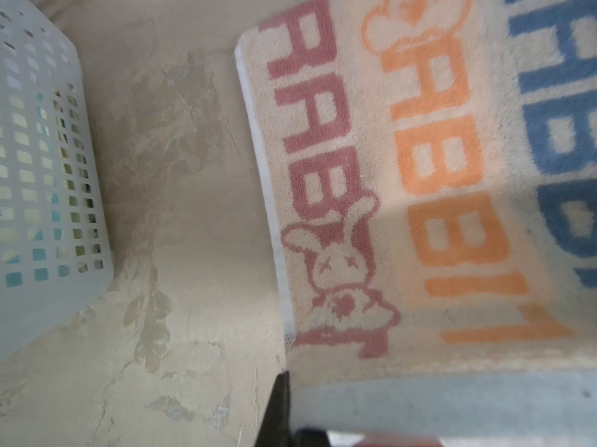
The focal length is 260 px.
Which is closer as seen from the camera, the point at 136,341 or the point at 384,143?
the point at 384,143

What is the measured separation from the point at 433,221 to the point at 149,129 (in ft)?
0.667

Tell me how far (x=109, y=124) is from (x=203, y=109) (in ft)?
0.284

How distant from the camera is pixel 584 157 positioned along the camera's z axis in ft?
0.407

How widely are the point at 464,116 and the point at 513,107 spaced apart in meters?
0.022

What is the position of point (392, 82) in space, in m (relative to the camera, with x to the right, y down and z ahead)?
(0.052, -0.073, 0.144)

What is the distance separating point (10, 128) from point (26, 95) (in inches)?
1.06

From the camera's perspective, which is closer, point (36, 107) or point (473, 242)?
point (473, 242)

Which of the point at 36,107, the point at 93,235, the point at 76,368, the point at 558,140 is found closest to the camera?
the point at 558,140

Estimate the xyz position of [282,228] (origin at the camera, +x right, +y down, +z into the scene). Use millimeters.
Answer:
(-10, 2, 164)

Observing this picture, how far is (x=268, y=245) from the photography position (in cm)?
17.5

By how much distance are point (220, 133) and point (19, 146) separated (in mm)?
110

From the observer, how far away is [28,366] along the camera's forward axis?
23.7cm

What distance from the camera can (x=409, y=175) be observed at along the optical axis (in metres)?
0.143

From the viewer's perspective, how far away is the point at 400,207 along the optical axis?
0.475 feet

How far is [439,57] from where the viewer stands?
13.8cm

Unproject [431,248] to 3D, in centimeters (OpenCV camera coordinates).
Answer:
(6.9, 1.2, 14.0)

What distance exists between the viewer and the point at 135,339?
0.673 ft

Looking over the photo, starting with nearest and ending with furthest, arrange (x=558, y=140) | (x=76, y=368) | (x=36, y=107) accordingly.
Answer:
1. (x=558, y=140)
2. (x=36, y=107)
3. (x=76, y=368)

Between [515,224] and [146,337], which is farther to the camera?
[146,337]

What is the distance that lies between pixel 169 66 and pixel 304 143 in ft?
0.399

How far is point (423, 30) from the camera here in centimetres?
14.1

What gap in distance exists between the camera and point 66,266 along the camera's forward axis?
0.522 ft
